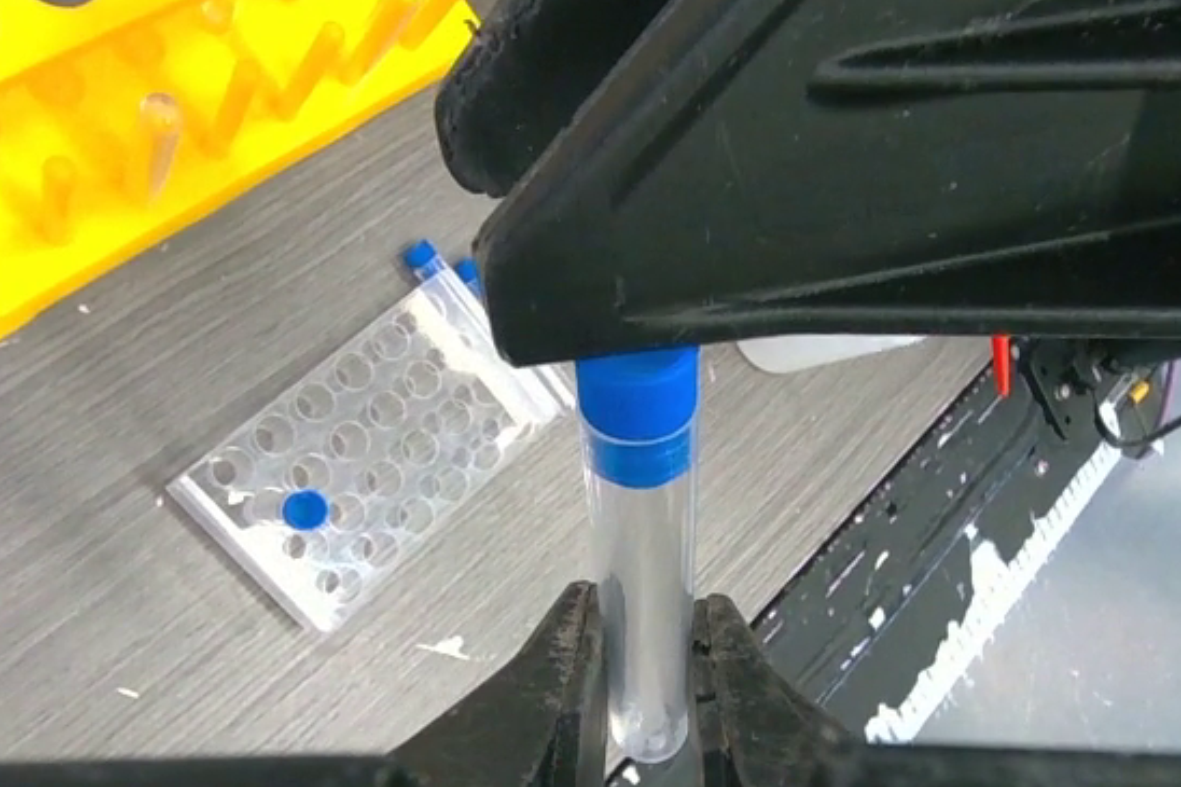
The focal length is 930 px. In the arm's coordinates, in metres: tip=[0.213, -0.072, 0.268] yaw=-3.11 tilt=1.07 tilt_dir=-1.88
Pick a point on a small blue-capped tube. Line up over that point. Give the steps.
Small blue-capped tube: at (634, 387)
Where the gripper would land: (318, 594)
Error right in the image ≈ -0.028 m, ignoring height (the point only appears right of the landing spot because of the viewpoint)
Error up in the image ≈ 0.023 m
Image right, in the arm's axes = (cos(yaw), sin(yaw)) = (cos(-3.11), sin(-3.11)) = (-1.000, -0.032)
Image up, in the arm's axes = (-sin(yaw), cos(yaw)) = (0.032, -1.000)
Move = error right · image right + error up · image up = -0.028 · (-1.000, -0.032) + 0.023 · (0.032, -1.000) = (0.029, -0.022) m
Target = tip + move = (0.213, -0.072) + (0.029, -0.022) = (0.242, -0.094) m
Distance to move = √(0.029² + (-0.022)²) = 0.036 m
Lined up to begin with (within 0.02 m)? 0.036 ≥ 0.02, so no
